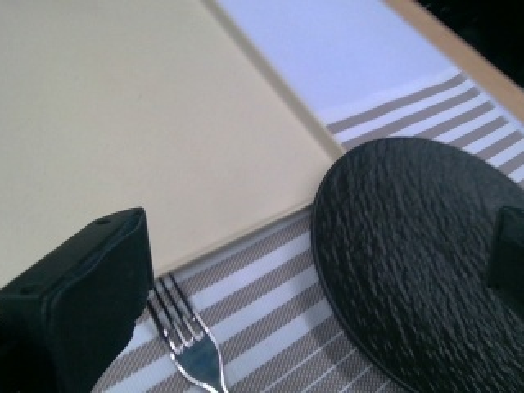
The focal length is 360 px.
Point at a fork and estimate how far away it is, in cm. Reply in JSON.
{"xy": [187, 344], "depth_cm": 20.0}
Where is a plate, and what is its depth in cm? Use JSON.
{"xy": [433, 271], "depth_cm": 25.7}
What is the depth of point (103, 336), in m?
0.07
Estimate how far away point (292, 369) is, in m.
0.20
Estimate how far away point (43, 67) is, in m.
0.29
